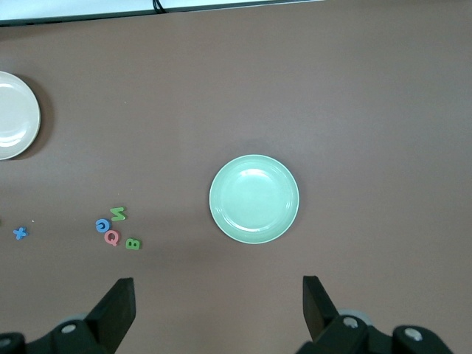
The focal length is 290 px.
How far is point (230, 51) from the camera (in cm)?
64.2
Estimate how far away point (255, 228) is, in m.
0.65
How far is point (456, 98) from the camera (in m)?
0.64
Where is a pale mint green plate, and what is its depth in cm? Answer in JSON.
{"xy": [254, 198], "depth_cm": 64.9}
